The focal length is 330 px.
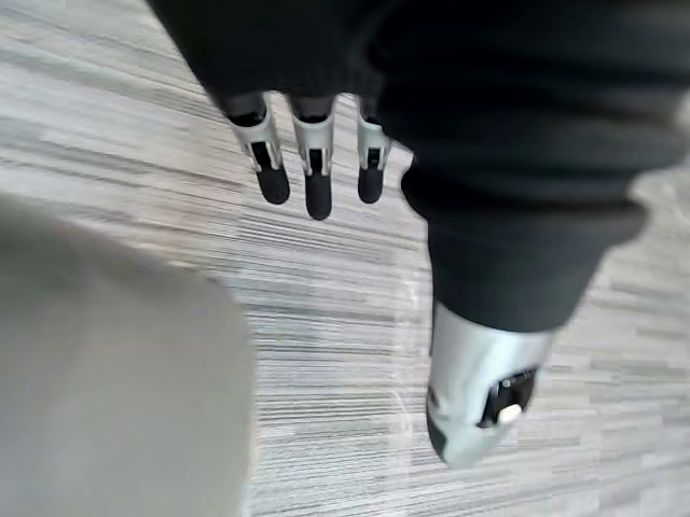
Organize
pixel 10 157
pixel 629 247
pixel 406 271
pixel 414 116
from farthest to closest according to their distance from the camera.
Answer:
pixel 629 247 > pixel 406 271 > pixel 10 157 > pixel 414 116

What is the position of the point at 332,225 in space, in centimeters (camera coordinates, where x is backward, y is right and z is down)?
(-59.5, -4.0, -7.8)

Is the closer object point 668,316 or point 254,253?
point 254,253

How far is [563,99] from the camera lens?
0.05 metres

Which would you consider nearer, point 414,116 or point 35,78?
point 414,116

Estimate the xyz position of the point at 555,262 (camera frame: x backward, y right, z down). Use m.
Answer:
(-0.058, 0.036, -0.001)

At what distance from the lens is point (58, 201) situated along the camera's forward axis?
44.0 centimetres

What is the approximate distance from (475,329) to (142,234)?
52.8 cm

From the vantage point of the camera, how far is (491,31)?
1.74 inches

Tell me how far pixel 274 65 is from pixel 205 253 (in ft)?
1.61

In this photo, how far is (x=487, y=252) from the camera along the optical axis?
0.198 feet

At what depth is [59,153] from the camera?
17.45 inches

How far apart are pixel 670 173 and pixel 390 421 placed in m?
1.27

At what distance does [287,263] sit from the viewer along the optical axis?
55.7cm

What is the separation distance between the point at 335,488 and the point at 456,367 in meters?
0.61

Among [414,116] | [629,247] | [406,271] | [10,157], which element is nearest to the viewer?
[414,116]

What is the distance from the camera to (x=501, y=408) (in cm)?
7.8

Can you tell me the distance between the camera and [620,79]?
4.4 centimetres

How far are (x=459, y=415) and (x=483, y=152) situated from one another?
0.208ft

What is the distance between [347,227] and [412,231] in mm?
142

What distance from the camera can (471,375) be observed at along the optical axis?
0.07 meters

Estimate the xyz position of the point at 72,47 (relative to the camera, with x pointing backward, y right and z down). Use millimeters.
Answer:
(-456, -396, -310)
